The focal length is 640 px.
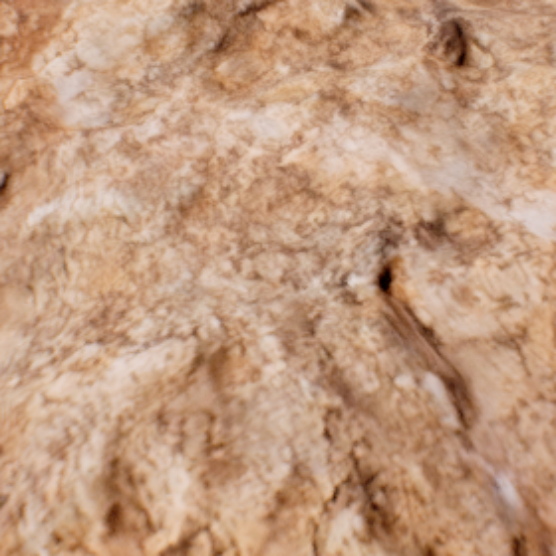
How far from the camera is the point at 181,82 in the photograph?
1895cm

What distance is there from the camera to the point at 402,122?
15.7 m

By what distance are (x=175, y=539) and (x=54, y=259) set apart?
7595 millimetres

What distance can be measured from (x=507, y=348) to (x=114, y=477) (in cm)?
740

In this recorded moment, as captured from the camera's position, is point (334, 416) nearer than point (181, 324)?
Yes

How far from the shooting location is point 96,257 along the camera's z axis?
50.4 feet

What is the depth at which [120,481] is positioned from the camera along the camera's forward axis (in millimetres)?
11109

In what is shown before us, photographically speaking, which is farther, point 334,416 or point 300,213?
point 300,213

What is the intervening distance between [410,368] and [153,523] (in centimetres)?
482

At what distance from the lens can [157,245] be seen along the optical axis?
14.8m

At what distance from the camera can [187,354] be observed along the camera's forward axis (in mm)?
12107

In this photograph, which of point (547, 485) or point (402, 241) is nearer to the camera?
point (547, 485)

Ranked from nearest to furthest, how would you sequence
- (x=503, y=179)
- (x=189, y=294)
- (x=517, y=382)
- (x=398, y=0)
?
(x=517, y=382) → (x=189, y=294) → (x=503, y=179) → (x=398, y=0)

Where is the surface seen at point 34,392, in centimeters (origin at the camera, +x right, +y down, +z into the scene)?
(-430, 189, 1257)

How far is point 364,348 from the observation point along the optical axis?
12.0m

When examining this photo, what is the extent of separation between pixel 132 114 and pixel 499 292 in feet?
37.7

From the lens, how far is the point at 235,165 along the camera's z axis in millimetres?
16132

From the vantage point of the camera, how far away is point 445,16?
18596 mm

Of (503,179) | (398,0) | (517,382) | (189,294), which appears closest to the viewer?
(517,382)

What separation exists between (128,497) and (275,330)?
3.51 metres

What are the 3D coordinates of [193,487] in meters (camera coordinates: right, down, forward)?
(-1.25, 3.15, 11.06)

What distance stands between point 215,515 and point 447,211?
7.79 metres

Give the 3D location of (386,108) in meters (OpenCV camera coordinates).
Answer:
(2.86, -4.48, 16.06)
